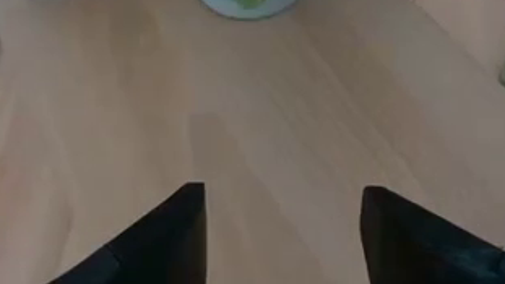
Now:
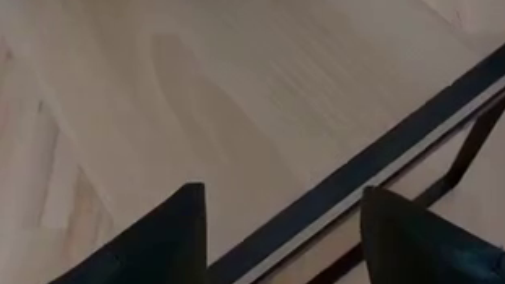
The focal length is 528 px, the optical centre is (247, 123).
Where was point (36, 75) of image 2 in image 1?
[62, 143]
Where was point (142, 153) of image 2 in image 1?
hidden
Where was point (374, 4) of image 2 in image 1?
[461, 93]
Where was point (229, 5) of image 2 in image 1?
[289, 79]
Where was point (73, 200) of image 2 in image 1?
hidden
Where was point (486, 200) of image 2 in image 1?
out of view
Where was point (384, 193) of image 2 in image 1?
on the gripper
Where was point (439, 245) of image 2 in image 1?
on the gripper
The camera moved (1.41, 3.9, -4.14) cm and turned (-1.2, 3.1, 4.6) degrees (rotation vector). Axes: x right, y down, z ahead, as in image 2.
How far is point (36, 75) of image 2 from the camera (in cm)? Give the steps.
Same point in image 1: (62, 143)
Lens distortion: small
With the camera's turn undone = (62, 143) rotated by (1.2, -3.1, -4.6) degrees = (31, 148)
Disparity in y = 148 − 75 = 73 px
Pixels from centre = 148 − 123 = 25 px
Depth = (focal length × move down − pixels from centre × move ahead) / disparity = (528 × 3.9 − 25 × (-4.14)) / 73 = (2059.2 − (-103.5)) / 73 = 2162.7 / 73 = 29.6 cm
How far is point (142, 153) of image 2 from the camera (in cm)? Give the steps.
Same point in image 1: hidden, so can't triangulate
Estimated depth ≈ 26.2 cm
